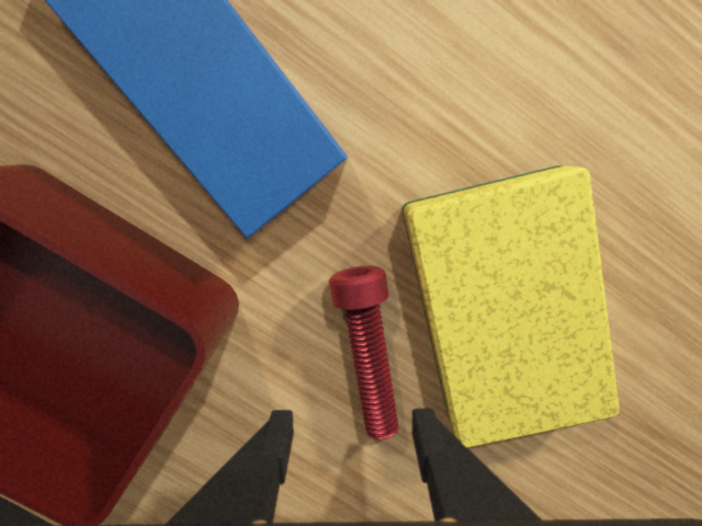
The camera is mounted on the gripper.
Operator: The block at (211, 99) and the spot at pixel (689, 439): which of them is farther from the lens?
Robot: the spot at pixel (689, 439)
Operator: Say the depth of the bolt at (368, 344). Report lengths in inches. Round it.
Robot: around 8 in
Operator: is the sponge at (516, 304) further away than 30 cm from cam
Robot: no
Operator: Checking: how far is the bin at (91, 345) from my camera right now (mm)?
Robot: around 224 mm
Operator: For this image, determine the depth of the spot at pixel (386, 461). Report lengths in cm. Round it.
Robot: around 24 cm
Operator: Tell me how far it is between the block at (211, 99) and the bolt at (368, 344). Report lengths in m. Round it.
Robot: around 0.11 m
